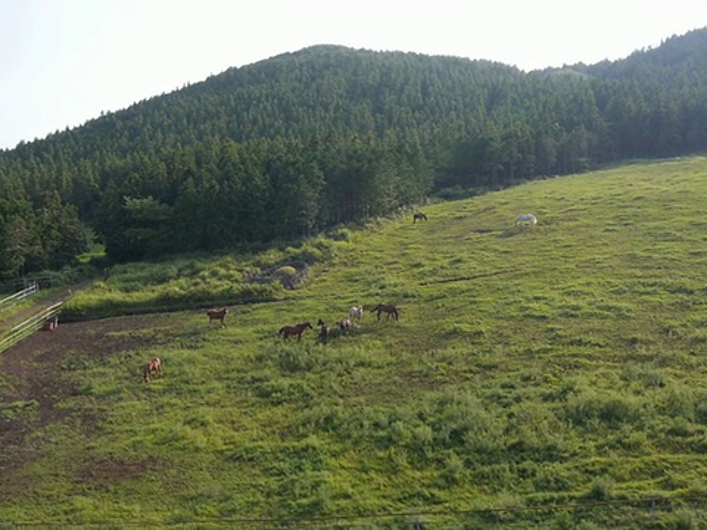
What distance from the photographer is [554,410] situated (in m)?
22.1

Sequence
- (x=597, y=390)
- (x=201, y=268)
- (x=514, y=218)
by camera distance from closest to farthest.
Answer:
(x=597, y=390) < (x=201, y=268) < (x=514, y=218)

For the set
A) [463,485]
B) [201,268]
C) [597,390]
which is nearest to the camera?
[463,485]

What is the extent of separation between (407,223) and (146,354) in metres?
36.8

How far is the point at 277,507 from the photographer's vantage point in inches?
701

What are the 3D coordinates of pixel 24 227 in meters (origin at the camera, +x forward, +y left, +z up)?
(53.57, 27.74, 3.17)

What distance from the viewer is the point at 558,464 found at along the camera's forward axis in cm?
1891

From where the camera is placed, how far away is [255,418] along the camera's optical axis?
2360cm

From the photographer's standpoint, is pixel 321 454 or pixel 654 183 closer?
pixel 321 454

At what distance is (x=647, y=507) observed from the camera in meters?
16.7

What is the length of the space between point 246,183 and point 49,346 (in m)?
29.2

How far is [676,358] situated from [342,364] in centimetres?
1313

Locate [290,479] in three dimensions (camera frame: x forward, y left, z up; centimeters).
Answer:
(1914, 185, -630)

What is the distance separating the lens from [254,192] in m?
59.9

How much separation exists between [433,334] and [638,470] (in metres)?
13.9

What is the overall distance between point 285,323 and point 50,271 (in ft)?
97.4

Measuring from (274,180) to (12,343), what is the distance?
32.1m

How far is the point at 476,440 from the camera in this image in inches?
807

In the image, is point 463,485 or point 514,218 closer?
point 463,485

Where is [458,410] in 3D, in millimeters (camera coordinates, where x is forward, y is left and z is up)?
(22300, -3537, -4900)

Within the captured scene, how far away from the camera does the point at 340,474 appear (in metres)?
19.4

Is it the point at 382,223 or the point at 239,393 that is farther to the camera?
the point at 382,223

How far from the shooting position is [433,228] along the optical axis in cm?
6001
